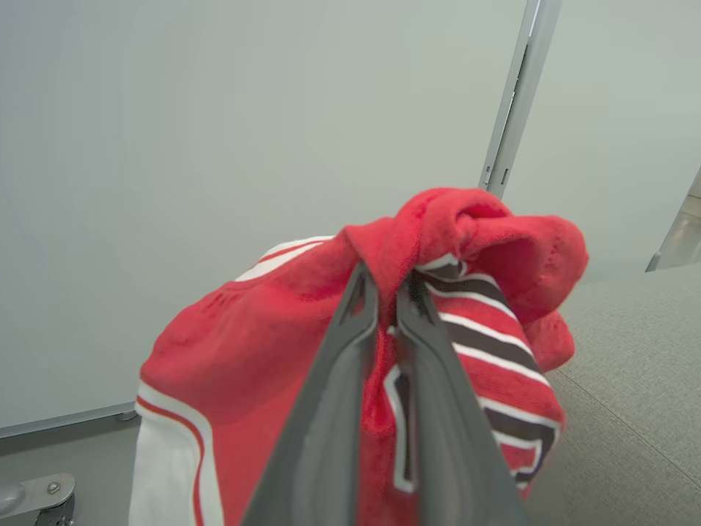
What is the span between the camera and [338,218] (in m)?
0.617

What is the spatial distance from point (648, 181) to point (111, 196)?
1344 mm

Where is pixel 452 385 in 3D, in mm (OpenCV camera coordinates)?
(20, 24, 69)

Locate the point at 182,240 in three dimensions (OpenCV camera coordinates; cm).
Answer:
(-23.8, -3.2, 52.4)

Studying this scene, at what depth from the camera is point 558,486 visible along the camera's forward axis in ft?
1.302

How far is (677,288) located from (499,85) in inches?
19.45

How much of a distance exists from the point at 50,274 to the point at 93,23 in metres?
0.307

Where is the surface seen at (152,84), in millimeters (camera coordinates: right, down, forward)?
(-232, -211, 423)

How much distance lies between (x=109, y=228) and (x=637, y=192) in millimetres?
1315

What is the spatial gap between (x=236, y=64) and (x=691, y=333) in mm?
719

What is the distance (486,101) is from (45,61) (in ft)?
2.110

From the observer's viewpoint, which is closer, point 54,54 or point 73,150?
point 54,54

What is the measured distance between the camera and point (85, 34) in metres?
0.375

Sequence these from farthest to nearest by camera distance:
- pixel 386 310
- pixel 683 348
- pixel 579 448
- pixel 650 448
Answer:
pixel 683 348
pixel 579 448
pixel 650 448
pixel 386 310

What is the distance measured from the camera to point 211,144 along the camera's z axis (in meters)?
0.480

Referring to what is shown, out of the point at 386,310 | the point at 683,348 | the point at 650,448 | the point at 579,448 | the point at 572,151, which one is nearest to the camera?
the point at 386,310

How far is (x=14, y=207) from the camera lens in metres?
0.423

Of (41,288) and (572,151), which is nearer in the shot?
(41,288)

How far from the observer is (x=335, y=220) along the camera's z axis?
0.617m

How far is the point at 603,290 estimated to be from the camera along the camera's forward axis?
58.2 cm

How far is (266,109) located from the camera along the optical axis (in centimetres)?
48.9

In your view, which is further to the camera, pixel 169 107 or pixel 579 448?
pixel 169 107

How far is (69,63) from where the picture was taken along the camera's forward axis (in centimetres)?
38.2
